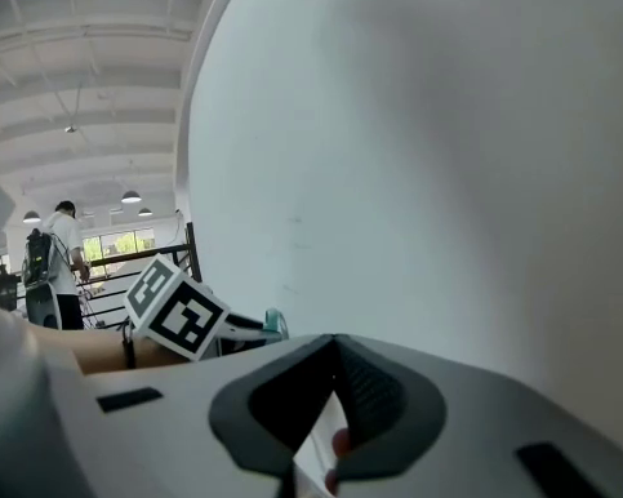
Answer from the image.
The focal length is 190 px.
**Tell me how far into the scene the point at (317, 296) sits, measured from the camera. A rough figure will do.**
Roughly 23 centimetres.

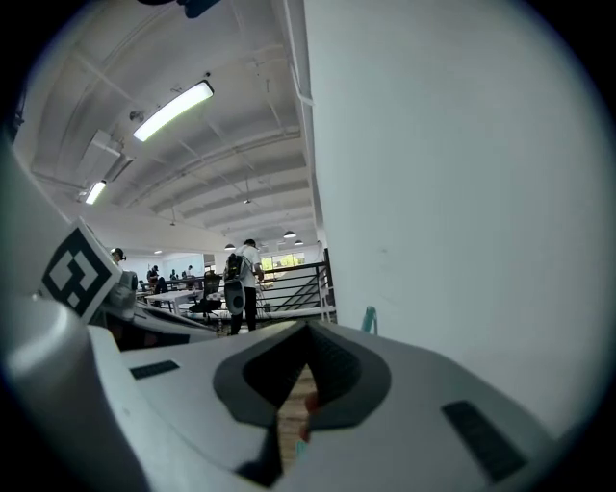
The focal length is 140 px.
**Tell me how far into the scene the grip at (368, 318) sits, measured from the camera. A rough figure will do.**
Roughly 30 centimetres.

